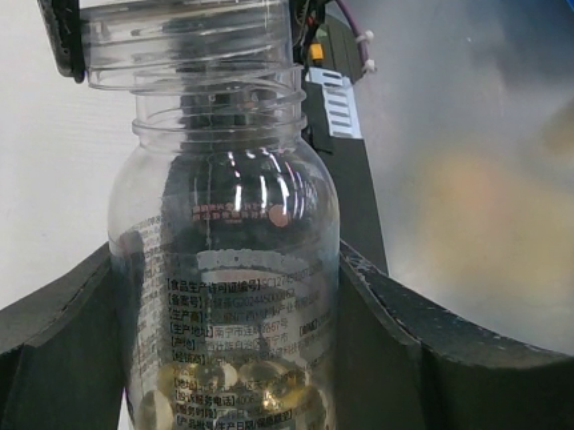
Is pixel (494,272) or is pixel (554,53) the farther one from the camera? Pixel (554,53).
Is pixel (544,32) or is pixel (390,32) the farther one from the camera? Pixel (544,32).
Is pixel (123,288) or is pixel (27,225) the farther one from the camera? Pixel (27,225).
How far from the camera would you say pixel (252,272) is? Roughly 10.0 cm.
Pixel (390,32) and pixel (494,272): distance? Roughly 24.9 cm.
